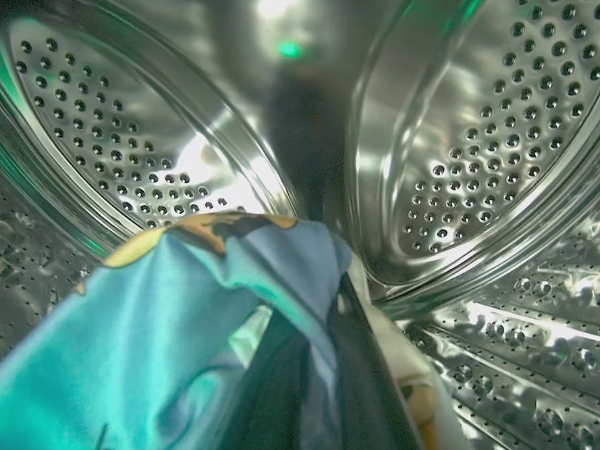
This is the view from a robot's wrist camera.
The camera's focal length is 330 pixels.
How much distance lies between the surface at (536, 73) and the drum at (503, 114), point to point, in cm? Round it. Roughly 4 cm in a straight line.
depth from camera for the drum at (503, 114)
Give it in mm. Roughly 241 mm.
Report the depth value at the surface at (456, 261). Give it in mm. Somewhere near 314 mm.
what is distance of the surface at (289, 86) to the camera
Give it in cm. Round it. Somewhere near 25 cm.
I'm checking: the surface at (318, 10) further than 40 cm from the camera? Nope
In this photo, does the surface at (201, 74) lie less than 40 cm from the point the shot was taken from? Yep
